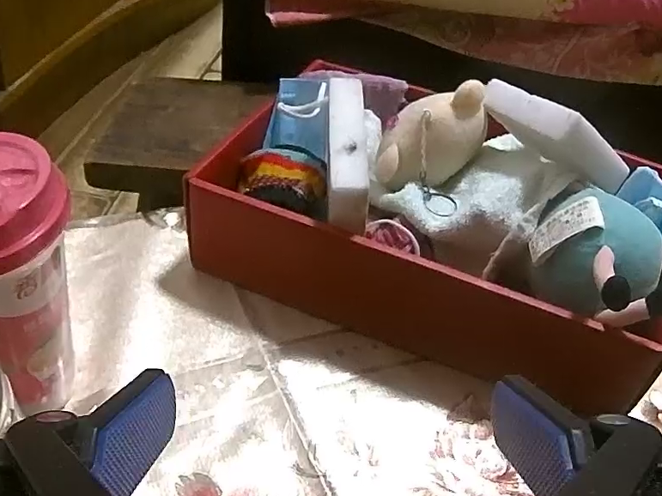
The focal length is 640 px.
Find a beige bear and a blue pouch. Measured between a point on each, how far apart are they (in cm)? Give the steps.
Beige bear: at (430, 140), depth ≈ 37.7 cm
Blue pouch: at (300, 117), depth ≈ 42.2 cm
Gap across the image ≈ 8.3 cm
Depth gap = 42.2 - 37.7 = 4.5 cm
Straight-line distance = √(gap across the image² + depth gap²) = √(8.3² + 4.5²) = 9.4 cm
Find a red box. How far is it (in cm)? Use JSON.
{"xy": [426, 302], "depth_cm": 34.0}
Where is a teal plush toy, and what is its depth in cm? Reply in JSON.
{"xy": [606, 250], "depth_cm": 29.6}
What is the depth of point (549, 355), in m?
0.33
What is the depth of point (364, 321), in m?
0.37
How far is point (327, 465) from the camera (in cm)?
30.9
